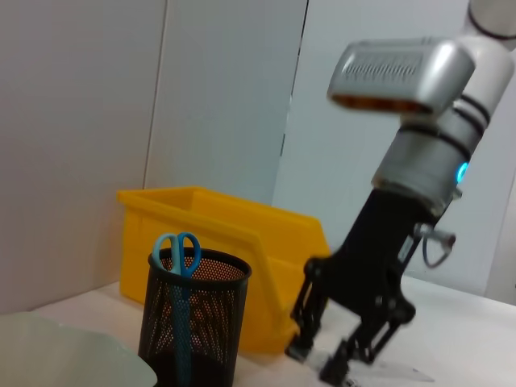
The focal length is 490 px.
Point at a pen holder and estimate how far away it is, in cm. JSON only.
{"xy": [193, 322], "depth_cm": 36.3}
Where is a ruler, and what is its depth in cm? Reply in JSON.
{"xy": [395, 372], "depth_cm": 49.0}
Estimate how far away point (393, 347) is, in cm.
54.8
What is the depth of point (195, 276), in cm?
43.1
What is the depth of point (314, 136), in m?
0.920
